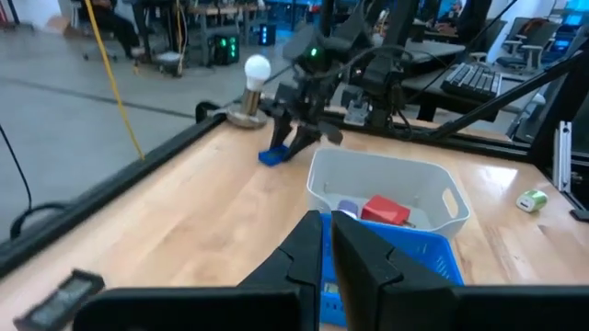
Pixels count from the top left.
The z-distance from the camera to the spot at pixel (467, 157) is 66.2 centimetres.
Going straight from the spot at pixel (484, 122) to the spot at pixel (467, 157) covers 25.6 centimetres.
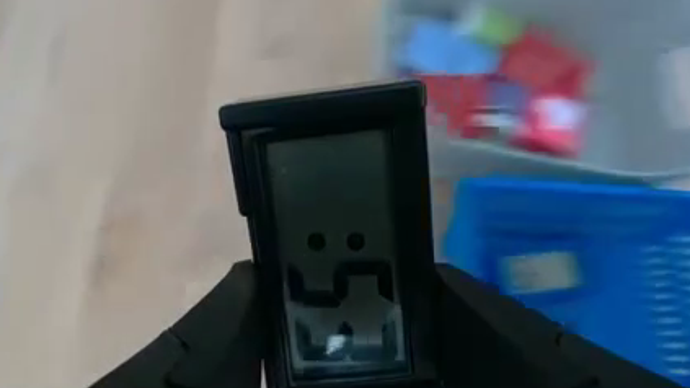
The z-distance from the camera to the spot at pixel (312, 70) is 33.7 centimetres.
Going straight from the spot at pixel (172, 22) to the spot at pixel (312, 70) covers 9.4 centimetres.
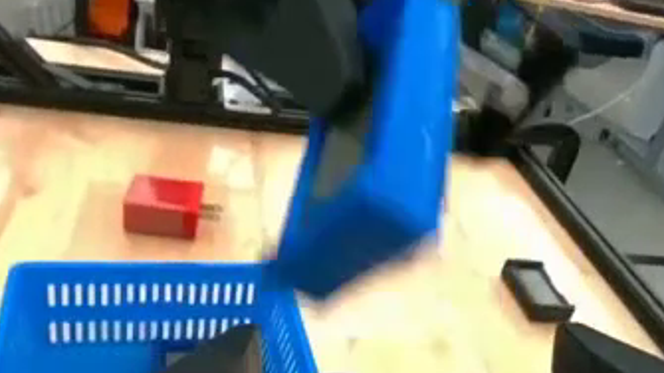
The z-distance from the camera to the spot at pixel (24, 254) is 42.8 centimetres.
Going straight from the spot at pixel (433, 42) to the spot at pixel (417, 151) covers 3.2 centimetres.
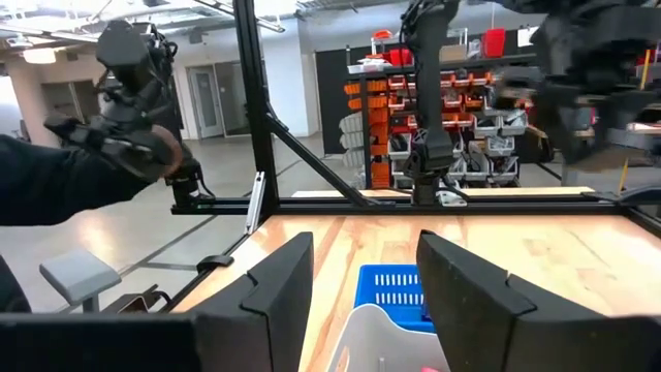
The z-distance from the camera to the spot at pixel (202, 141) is 524.7 centimetres.
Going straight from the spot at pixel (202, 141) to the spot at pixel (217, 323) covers 563.9 centimetres.
